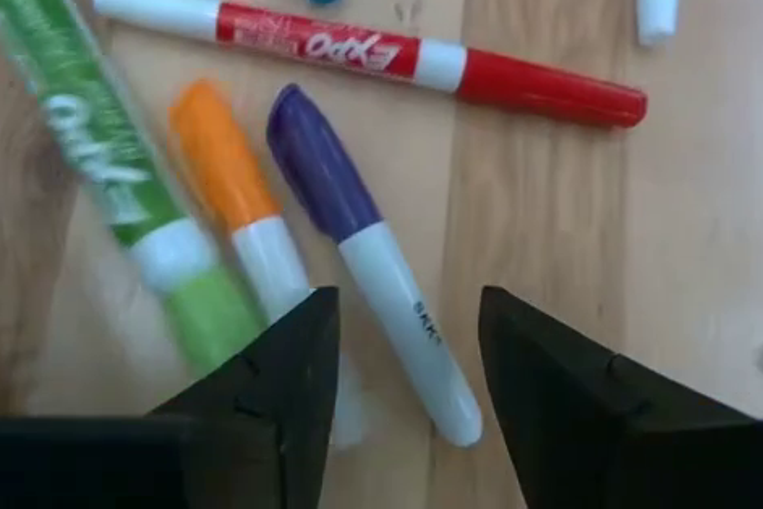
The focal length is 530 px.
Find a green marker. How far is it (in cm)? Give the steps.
Location: (49, 44)
Opposite edges: (78, 168), (139, 131)
Size in pixels = √((139 - 78)² + (168 - 131)²) = 71 px
Real size ≈ 1.4 cm
Distance from the camera = focal length · real size / size in pixels = 530 · 1.4 / 71 = 10.5 cm
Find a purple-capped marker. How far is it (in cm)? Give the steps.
Location: (313, 159)
Opposite edges: (277, 98), (476, 440)
Size in pixels = √((476 - 277)² + (440 - 98)²) = 396 px
Real size ≈ 8.8 cm
Distance from the camera = focal length · real size / size in pixels = 530 · 8.8 / 396 = 11.8 cm
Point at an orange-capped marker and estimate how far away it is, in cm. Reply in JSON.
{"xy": [229, 187], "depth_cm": 11.3}
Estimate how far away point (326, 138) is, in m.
0.118
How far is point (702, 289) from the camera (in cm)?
13.0
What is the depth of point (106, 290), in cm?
11.7
